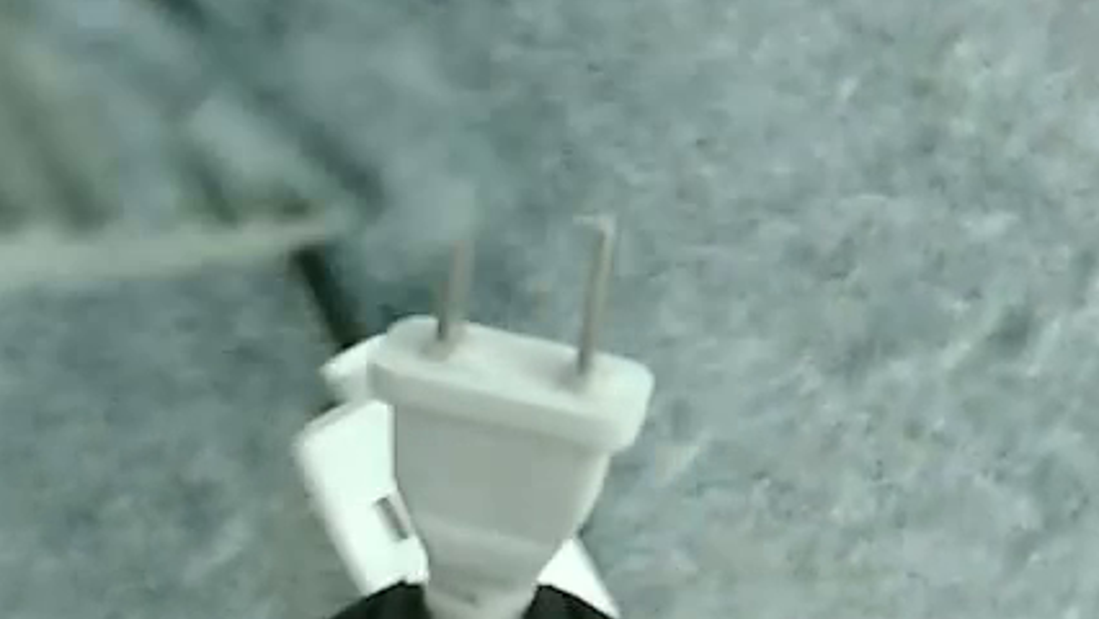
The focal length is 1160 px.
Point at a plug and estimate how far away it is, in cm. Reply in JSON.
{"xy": [512, 424], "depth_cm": 11.1}
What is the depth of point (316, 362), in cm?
18.1
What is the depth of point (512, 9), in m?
0.18
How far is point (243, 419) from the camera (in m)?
0.18
